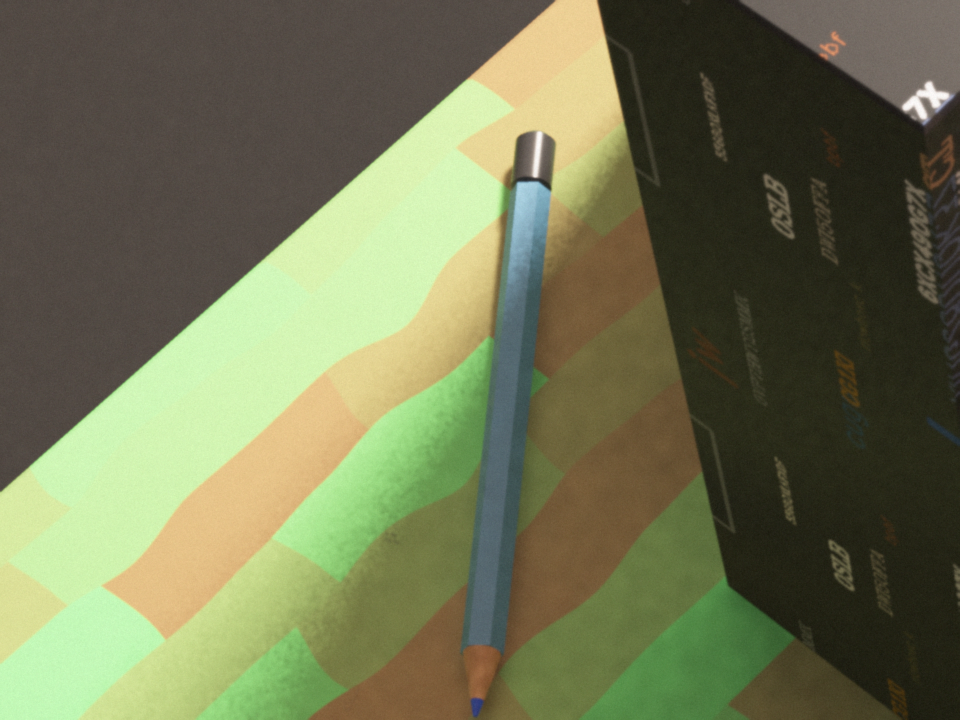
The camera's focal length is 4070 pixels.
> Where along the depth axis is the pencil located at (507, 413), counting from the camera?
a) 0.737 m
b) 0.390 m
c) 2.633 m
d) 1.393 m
a
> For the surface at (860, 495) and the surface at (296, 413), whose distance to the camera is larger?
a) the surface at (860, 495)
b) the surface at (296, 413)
b
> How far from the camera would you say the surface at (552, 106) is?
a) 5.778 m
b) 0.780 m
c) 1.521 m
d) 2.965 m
b
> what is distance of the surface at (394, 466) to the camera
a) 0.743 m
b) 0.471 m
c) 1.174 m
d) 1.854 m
a
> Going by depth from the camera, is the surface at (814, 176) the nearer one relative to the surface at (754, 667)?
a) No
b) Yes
b
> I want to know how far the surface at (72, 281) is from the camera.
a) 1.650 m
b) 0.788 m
a
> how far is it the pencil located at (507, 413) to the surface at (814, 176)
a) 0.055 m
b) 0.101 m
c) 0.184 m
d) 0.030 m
c
